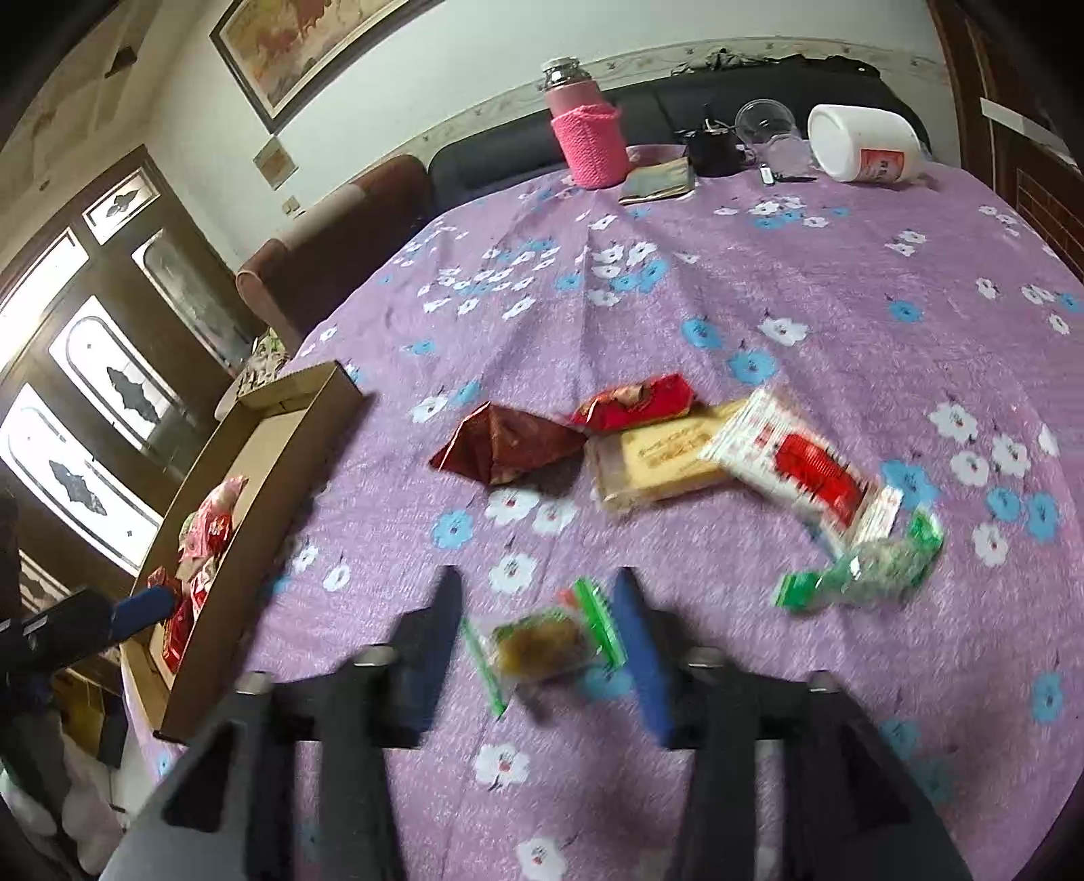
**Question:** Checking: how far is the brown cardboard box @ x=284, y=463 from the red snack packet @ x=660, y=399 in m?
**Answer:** 0.236

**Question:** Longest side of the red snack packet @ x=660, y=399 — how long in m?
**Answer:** 0.054

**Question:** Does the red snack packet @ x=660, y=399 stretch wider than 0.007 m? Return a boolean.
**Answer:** True

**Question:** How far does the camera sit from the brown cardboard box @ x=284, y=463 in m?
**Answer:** 0.243

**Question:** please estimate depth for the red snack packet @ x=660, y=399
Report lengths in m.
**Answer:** 0.163

